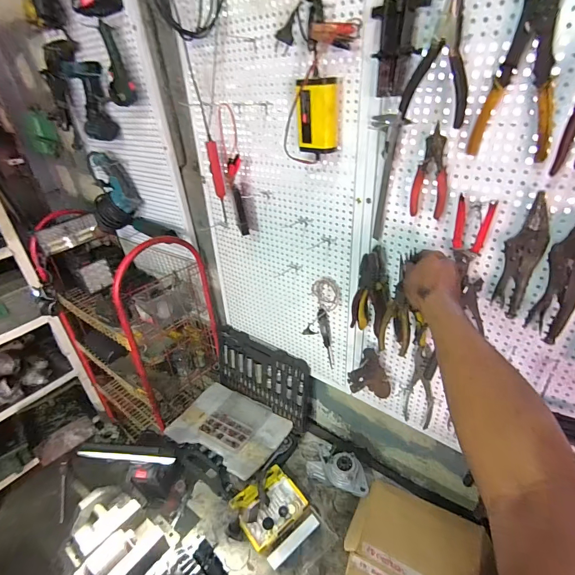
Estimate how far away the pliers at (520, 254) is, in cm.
56.0
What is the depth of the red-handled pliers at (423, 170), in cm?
58.0
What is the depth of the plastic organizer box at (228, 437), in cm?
119.2
